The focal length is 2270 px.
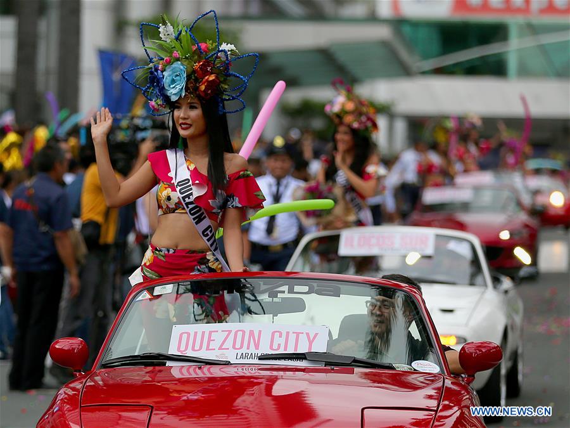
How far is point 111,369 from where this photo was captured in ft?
32.0

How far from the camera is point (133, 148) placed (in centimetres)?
1970

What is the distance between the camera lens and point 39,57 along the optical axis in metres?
64.9

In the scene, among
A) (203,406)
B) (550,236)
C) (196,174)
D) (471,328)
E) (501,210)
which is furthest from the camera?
(550,236)

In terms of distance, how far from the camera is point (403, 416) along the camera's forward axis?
27.6ft

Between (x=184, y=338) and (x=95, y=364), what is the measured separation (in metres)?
0.41

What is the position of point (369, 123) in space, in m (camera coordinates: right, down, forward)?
(0.78, -0.84, 21.03)

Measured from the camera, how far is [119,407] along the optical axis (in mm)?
8570

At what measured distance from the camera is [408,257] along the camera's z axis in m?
18.0

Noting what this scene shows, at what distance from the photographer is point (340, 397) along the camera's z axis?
8.66 m

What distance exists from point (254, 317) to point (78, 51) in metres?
24.1

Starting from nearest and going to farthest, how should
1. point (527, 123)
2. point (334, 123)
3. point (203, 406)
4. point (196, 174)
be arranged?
point (203, 406), point (196, 174), point (334, 123), point (527, 123)

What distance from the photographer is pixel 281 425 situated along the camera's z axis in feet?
26.5

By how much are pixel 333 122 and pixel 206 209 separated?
9.97 metres

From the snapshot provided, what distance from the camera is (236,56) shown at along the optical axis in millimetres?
12953

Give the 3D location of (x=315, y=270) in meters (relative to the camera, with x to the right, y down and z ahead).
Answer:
(0.24, 0.44, 17.72)

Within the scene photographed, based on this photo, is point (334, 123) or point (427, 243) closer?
point (427, 243)

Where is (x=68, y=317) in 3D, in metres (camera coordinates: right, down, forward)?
(-1.84, 0.88, 19.22)

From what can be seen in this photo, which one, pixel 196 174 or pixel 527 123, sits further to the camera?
pixel 527 123

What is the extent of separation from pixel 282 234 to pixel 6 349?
2.98 metres

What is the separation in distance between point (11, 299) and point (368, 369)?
14.0m

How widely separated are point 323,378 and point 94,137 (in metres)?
3.09

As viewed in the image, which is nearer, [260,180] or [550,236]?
[260,180]
